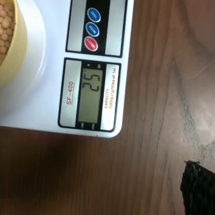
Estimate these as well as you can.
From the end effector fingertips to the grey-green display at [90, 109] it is 104mm.
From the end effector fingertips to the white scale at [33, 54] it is 133mm.
